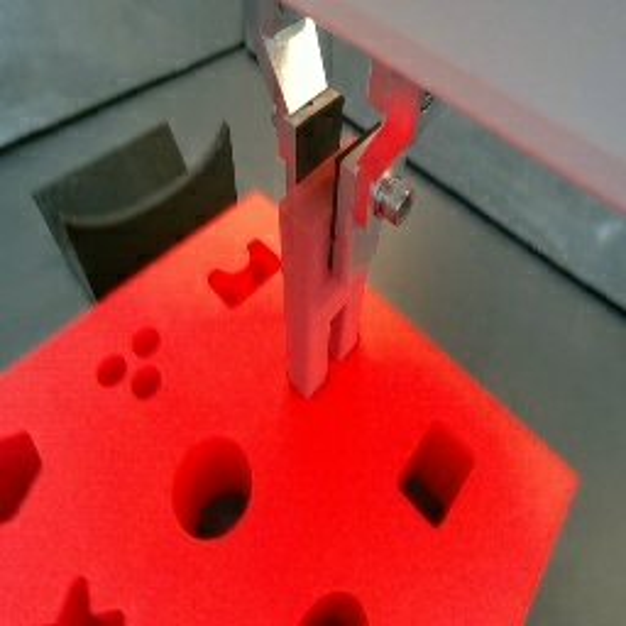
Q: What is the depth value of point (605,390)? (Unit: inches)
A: 10.0 in
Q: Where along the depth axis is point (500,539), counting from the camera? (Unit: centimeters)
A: 15.9 cm
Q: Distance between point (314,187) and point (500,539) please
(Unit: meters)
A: 0.132 m
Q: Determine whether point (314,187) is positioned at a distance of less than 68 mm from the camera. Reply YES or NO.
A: NO
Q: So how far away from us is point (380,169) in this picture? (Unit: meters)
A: 0.106 m
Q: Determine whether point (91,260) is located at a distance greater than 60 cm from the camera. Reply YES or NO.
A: NO
